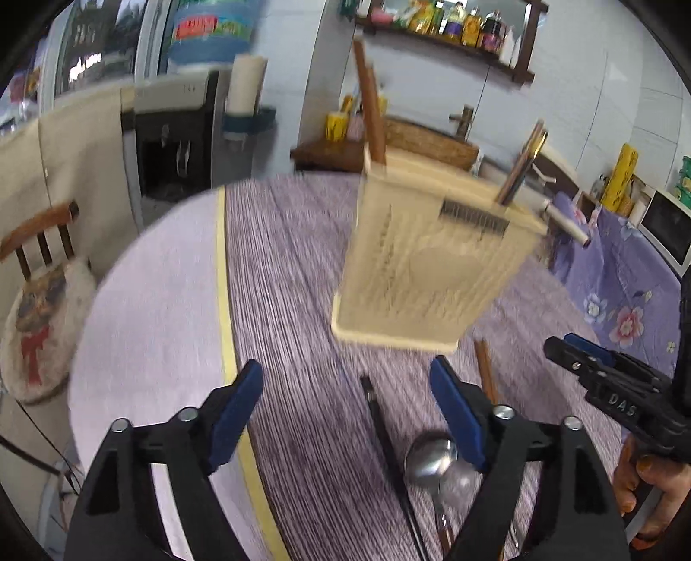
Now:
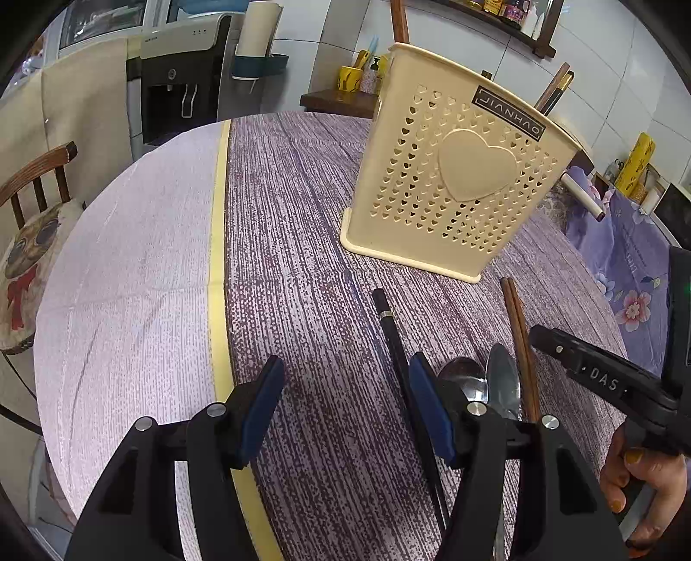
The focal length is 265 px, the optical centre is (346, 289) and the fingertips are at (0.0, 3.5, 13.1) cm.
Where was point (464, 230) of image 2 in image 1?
[439, 311]
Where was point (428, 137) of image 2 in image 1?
[400, 246]
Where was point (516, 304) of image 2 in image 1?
[488, 367]
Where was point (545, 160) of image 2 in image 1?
[511, 248]
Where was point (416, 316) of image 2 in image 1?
[397, 392]
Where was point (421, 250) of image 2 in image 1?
[401, 332]
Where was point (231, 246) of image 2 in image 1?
[239, 339]
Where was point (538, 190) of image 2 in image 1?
[507, 270]
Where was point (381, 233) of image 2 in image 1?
[365, 322]
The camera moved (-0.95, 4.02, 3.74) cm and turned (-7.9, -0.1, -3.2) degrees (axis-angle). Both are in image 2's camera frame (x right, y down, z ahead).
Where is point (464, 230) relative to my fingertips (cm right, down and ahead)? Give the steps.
Same point in image 1: (439, 311)
Lens distortion: too large to triangulate
Estimated depth ≈ 18.1 cm
Right of the camera ≈ 8.8 cm
Down from the camera ≈ -4.5 cm
Offset = (right, down, depth) - fingertips = (8.8, -4.5, 18.1) - (0.0, 3.5, 13.1) = (8.8, -8.0, 5.0) cm
Would closing now pinch that exact spot? no
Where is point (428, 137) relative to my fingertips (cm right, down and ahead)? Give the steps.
Same point in image 1: (400, 246)
Lens distortion: too large to triangulate
Estimated depth ≈ 13.0 cm
Right of the camera ≈ 4.8 cm
Down from the camera ≈ -8.9 cm
Offset = (right, down, depth) - fingertips = (4.8, -8.9, 13.0) - (0.0, 3.5, 13.1) = (4.8, -12.4, -0.1) cm
Would closing now pinch that exact spot? no
